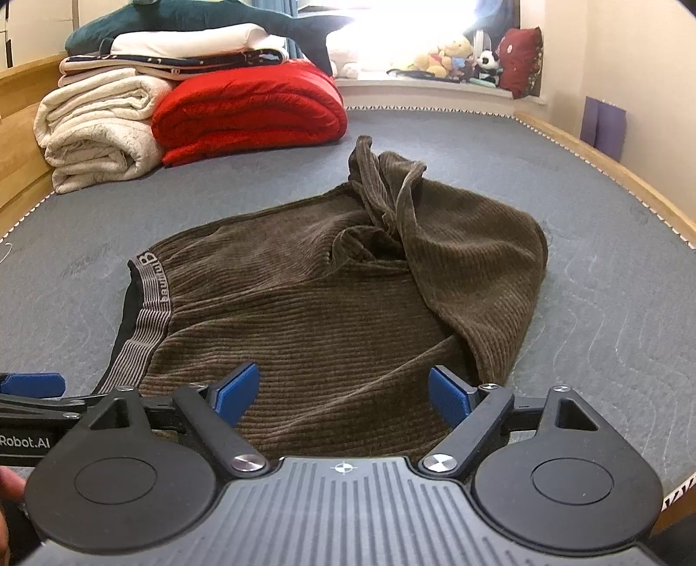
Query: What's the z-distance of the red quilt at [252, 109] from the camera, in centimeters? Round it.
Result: ~75cm.
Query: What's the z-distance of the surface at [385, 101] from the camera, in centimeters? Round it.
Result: ~122cm.
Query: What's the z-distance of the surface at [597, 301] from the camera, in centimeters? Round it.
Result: ~34cm.
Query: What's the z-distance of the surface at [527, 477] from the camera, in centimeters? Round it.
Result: ~5cm.
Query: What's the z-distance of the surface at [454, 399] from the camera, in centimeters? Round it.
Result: ~10cm.
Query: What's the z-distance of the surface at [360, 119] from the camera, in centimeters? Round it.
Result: ~110cm.
